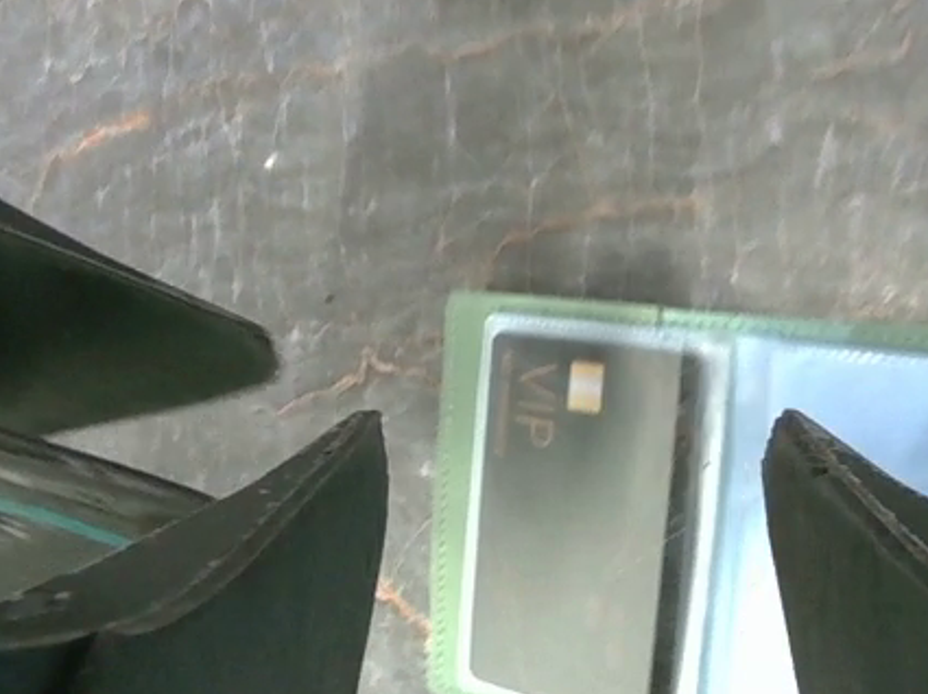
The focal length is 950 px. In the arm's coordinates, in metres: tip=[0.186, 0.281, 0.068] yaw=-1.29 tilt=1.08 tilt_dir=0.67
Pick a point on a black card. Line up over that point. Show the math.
Black card: pixel (592, 402)
Spot straight below the gripper: (747, 417)
Offset right in the picture ≈ -0.037 m
Offset up in the picture ≈ 0.004 m
Picture right, in the arm's axes = (cos(yaw), sin(yaw)) = (cos(-1.29), sin(-1.29)) = (0.277, -0.961)
Picture up, in the arm's axes = (-sin(yaw), cos(yaw)) = (0.961, 0.277)
Move = offset right × picture right + offset up × picture up = -0.037 × (0.277, -0.961) + 0.004 × (0.961, 0.277) = (-0.006, 0.037) m
New position = tip + move = (0.186, 0.281) + (-0.006, 0.037) = (0.180, 0.318) m
Length of the move = √((-0.006)² + 0.037²) = 0.037 m
Already lined up (within 0.02 m)? 0.037 ≥ 0.02, so no
